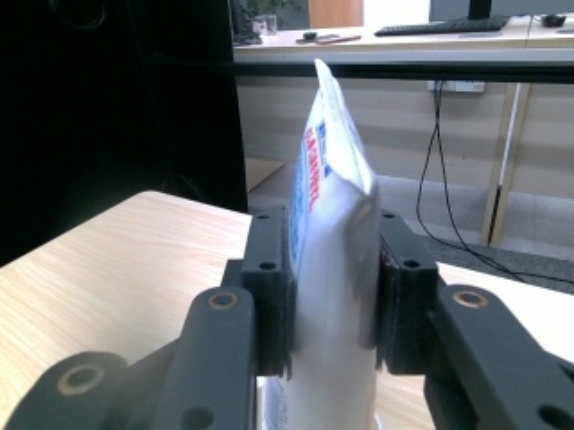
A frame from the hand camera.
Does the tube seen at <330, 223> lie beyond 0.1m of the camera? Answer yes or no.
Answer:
no
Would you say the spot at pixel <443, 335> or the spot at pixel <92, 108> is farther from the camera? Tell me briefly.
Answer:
I think the spot at pixel <92, 108>.
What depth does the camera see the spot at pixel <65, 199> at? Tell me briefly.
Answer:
It's about 1.35m away.
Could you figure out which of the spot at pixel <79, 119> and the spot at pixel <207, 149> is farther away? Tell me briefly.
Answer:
the spot at pixel <207, 149>
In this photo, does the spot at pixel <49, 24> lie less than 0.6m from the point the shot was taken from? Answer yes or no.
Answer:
no
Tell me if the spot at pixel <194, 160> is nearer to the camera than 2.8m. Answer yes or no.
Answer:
yes
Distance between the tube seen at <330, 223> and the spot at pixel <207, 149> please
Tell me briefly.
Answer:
Close to 1.54m.
